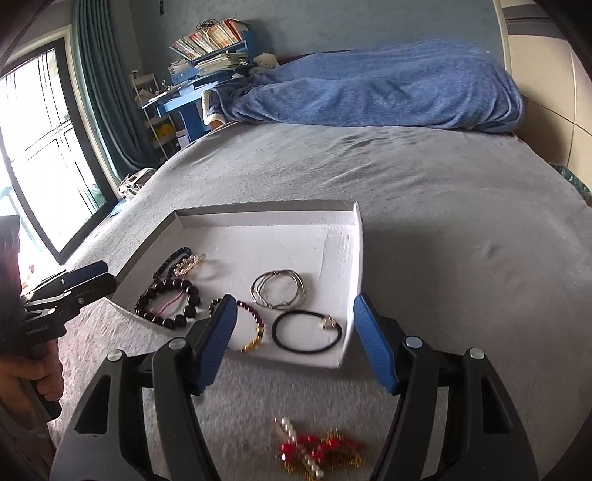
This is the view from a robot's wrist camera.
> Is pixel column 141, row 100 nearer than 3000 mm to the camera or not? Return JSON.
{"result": true}
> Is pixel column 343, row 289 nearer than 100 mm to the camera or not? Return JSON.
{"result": false}
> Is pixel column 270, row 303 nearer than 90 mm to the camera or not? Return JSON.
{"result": false}
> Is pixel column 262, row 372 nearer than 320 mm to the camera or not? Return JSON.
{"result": true}
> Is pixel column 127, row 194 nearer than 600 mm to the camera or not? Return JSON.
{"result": false}
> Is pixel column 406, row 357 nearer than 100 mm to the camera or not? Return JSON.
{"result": true}
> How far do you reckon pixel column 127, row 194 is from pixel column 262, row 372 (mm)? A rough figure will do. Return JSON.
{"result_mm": 1739}
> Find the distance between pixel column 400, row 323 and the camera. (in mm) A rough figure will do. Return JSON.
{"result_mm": 174}
